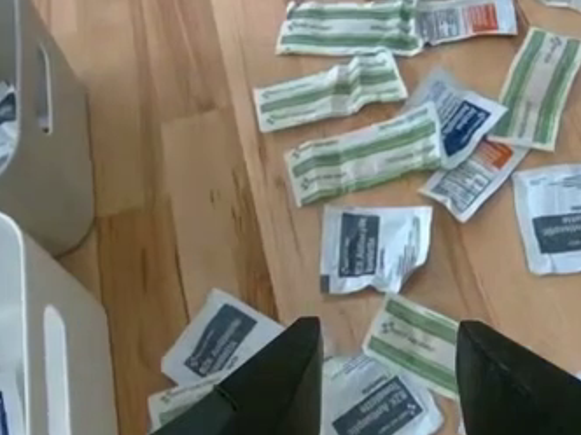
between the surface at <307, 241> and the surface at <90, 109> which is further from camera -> the surface at <90, 109>
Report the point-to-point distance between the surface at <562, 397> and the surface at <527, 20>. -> 0.310 m
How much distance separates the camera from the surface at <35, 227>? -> 0.274 m
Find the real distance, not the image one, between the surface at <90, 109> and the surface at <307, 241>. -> 0.162 m
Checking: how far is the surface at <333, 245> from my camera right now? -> 0.284 m
